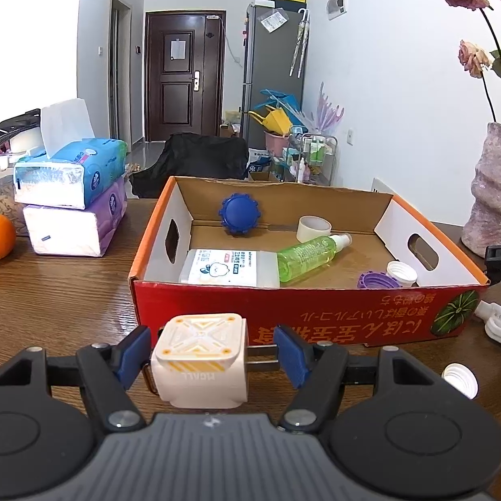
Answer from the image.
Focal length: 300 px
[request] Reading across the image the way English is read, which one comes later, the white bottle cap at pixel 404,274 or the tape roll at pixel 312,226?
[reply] the white bottle cap
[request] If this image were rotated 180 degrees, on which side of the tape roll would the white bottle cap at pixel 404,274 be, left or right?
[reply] left
